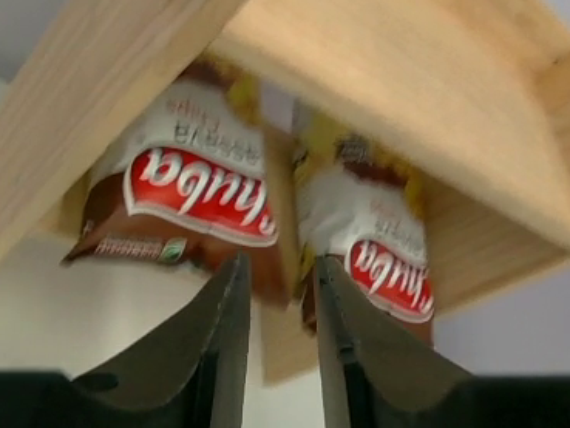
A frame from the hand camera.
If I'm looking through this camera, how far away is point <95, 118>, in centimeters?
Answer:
Around 32.9 cm.
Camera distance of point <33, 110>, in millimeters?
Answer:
Around 449 mm.
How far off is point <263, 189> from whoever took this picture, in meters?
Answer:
Around 0.444 m.
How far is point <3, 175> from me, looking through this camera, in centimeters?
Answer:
Around 45.3 cm.
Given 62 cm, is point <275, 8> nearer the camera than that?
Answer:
Yes.
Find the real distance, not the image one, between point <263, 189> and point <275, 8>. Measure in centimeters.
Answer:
Around 16.2 cm.
